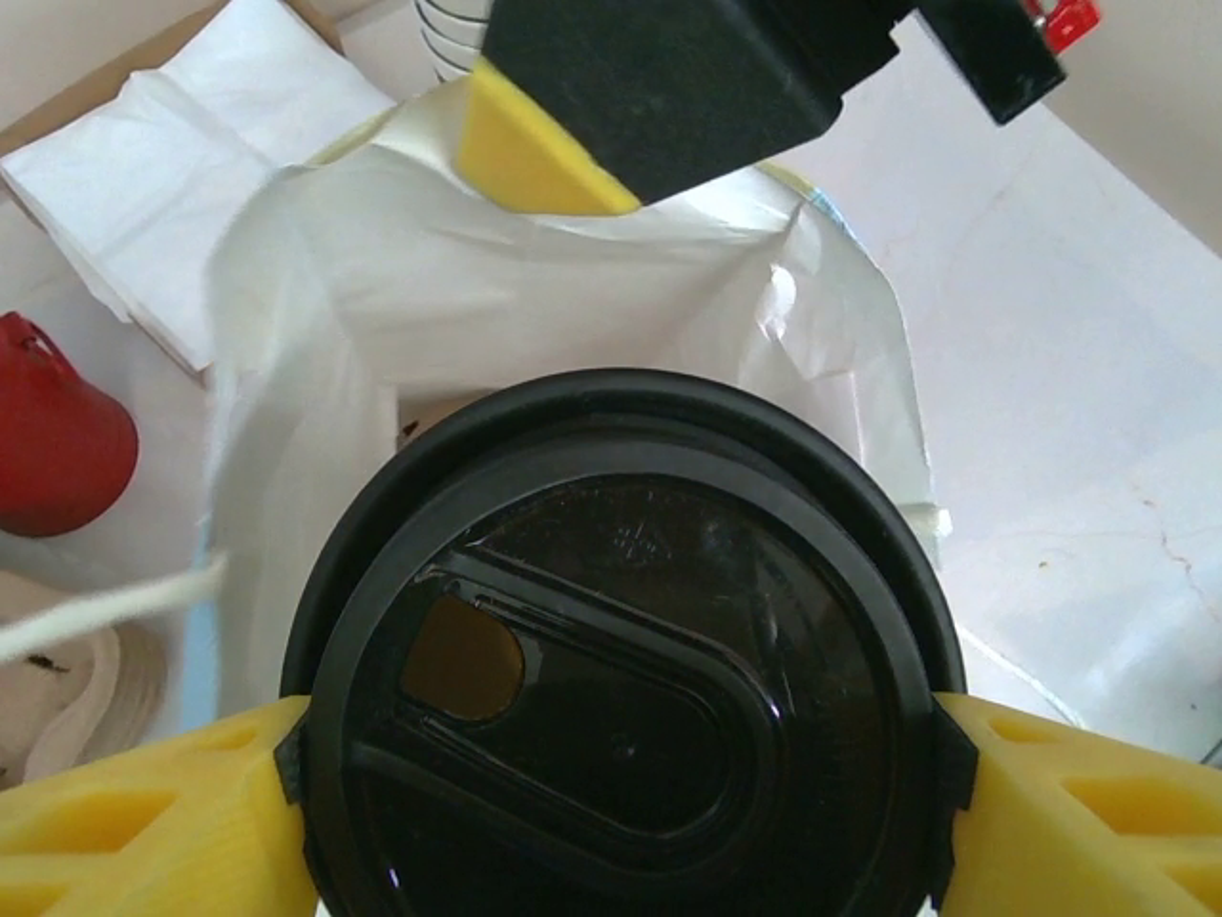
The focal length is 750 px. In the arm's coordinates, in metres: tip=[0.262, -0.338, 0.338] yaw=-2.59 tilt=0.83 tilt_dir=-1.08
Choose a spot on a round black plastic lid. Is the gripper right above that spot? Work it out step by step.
Round black plastic lid: pixel (621, 633)
Spot straight below the gripper: (624, 737)
Offset right in the picture ≈ -0.001 m
Offset up in the picture ≈ 0.011 m
Picture right, in the arm's axes = (cos(yaw), sin(yaw)) = (cos(-2.59), sin(-2.59)) = (-0.852, -0.524)
Picture up, in the arm's axes = (-sin(yaw), cos(yaw)) = (0.524, -0.852)
Move = offset right · picture right + offset up · picture up = -0.001 · (-0.852, -0.524) + 0.011 · (0.524, -0.852) = (0.007, -0.009) m
Goal = tip + move = (0.262, -0.338) + (0.007, -0.009) = (0.269, -0.347) m
Distance to move = √(0.007² + (-0.009)²) = 0.011 m
Lined up (within 0.02 m)? 0.011 < 0.02, so yes
